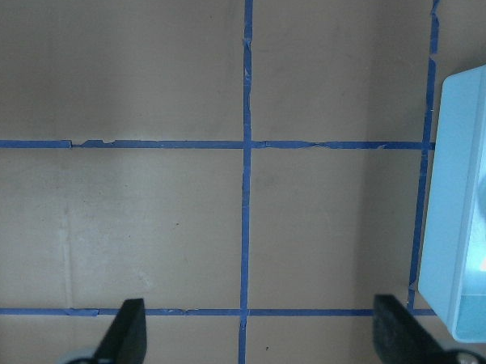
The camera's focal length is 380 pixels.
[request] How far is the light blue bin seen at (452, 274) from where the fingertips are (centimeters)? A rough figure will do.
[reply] 38
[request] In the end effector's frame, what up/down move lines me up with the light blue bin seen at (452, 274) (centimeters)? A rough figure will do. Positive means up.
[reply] -10
